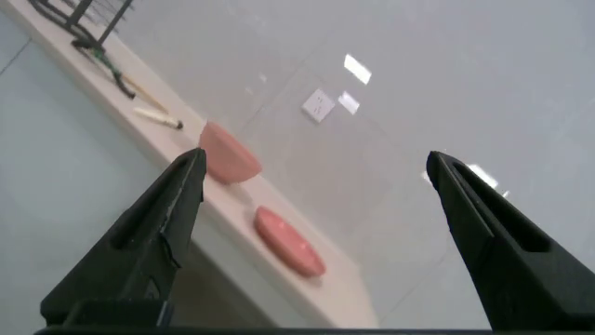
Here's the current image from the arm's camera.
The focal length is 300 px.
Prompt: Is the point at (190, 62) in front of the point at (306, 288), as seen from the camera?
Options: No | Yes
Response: No

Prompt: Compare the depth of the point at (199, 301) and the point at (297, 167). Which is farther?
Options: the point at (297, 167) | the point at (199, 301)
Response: the point at (297, 167)

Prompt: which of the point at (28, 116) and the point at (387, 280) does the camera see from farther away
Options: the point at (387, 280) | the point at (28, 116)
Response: the point at (387, 280)

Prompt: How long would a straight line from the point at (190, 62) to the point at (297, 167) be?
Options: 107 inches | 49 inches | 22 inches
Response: 22 inches

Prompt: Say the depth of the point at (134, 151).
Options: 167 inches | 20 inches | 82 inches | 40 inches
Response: 20 inches

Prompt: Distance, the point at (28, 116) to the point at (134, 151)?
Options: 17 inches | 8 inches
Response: 8 inches

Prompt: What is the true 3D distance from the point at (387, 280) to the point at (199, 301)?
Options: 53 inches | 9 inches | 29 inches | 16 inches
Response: 29 inches

